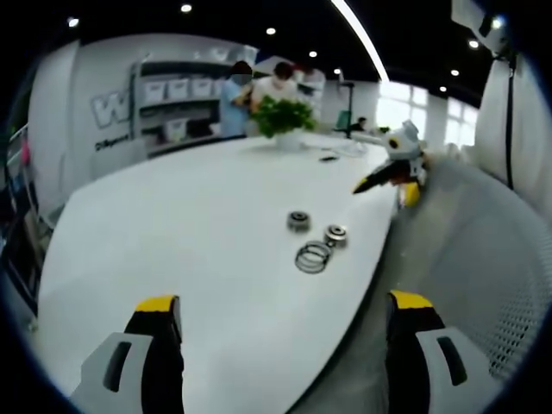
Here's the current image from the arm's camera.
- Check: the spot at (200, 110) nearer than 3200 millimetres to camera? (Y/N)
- Y
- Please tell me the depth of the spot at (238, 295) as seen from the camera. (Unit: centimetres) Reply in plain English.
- Relative to the camera, the spot at (238, 295) sits at a depth of 19 centimetres.
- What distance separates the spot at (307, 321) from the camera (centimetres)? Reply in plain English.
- The camera is separated from the spot at (307, 321) by 17 centimetres.
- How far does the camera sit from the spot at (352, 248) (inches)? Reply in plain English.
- From where the picture was taken, the spot at (352, 248) is about 11 inches away.
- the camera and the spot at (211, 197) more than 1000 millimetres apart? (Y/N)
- N
